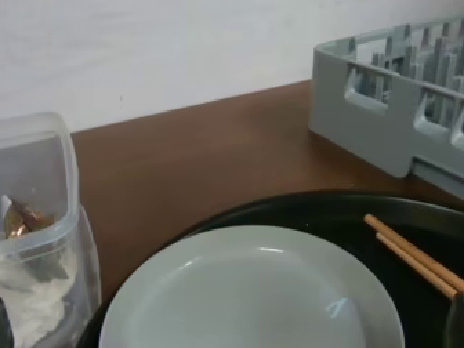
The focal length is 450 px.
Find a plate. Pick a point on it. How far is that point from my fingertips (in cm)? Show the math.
Where the fingertips would meet: pixel (227, 320), depth ≈ 9.5 cm
Plate: pixel (253, 325), depth ≈ 30.4 cm
Forward = object depth − fingertip depth = 30.4 − 9.5 = 20.9 cm
Right of the fingertips ≈ 1.6 cm
Down from the fingertips ≈ 7.7 cm
Straight-line distance = √(forward² + right² + down²) = √(20.9² + 1.6² + 7.7²) = 22.3 cm
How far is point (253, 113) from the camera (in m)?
0.62
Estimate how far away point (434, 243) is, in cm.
36.2
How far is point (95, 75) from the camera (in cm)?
58.9
